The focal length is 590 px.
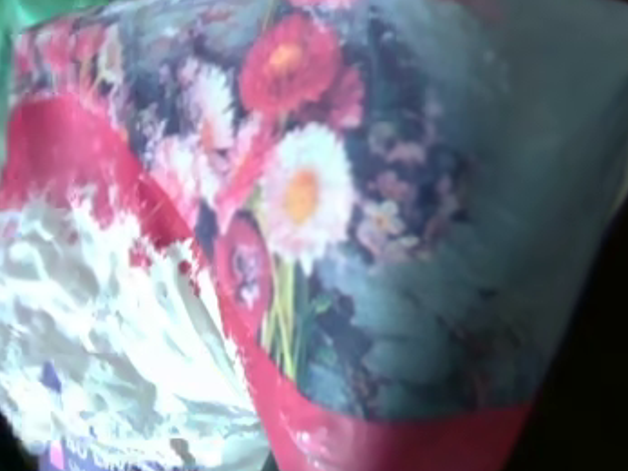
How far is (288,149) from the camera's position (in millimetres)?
70

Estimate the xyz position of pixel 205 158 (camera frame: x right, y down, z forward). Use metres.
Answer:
(-0.015, -0.011, 0.083)

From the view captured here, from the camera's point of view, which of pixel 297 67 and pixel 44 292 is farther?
pixel 44 292

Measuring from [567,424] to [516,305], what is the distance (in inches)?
1.90

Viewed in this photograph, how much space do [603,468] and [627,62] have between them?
6.8 cm

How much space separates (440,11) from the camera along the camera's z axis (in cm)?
6.0

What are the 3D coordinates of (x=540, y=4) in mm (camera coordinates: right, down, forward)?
(25, -25, 61)

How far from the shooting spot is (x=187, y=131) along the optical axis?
87 mm

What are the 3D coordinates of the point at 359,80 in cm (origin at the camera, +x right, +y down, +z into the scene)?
(0.5, -1.7, 6.4)

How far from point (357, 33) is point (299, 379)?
0.040 m

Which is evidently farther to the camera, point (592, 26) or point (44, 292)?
point (44, 292)

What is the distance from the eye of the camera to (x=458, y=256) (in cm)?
6.0

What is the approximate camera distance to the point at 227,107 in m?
0.080

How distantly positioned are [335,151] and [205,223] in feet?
0.084

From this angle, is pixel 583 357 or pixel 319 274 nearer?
pixel 319 274

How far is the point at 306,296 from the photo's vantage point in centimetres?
6.7

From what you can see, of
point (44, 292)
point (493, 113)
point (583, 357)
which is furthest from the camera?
point (44, 292)

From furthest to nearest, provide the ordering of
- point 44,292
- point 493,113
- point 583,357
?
point 44,292
point 583,357
point 493,113

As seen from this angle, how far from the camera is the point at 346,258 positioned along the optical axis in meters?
0.064

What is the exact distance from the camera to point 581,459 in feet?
0.317

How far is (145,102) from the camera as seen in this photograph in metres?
0.097
